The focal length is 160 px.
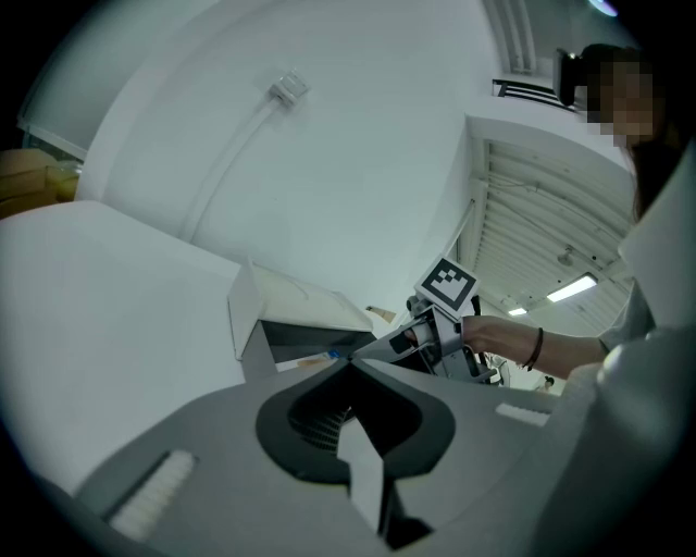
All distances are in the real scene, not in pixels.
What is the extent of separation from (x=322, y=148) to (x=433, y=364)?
25.07 inches

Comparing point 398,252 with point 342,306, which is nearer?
point 342,306

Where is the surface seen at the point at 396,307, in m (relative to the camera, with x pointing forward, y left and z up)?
(1.621, -0.494, -0.301)

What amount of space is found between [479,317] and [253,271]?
304 millimetres

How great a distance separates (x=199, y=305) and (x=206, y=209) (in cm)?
31.1

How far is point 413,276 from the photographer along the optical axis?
5.008 feet

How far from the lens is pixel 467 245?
279.1 cm

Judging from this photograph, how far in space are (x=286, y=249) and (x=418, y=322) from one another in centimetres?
51.3

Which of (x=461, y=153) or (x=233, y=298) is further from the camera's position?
(x=461, y=153)

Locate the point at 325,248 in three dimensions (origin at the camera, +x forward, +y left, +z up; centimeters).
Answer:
(68.2, 9.4, 12.4)

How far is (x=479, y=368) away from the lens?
15.3cm

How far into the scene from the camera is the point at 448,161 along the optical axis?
3.110 feet

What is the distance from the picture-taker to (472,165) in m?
1.27

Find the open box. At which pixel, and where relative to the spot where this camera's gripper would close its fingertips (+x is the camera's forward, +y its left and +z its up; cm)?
(285, 325), offset (7.8, 8.4, -0.5)

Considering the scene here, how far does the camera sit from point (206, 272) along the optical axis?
0.871 feet

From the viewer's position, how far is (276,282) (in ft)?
0.85

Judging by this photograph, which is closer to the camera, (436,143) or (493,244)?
(436,143)

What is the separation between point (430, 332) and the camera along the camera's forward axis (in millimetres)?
185
